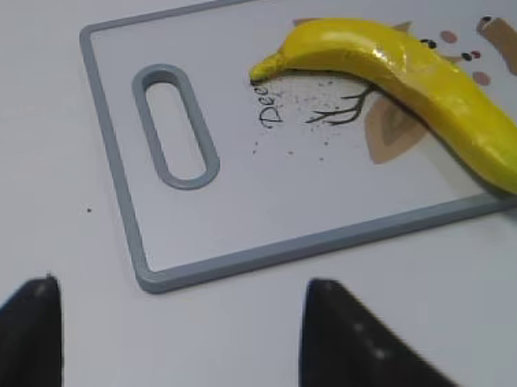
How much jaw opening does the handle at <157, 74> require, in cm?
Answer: roughly 3.9 cm
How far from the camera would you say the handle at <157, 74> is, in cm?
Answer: roughly 48.1 cm
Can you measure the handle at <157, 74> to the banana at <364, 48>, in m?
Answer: roughly 0.142 m
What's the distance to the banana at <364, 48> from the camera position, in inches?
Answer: roughly 17.4 in
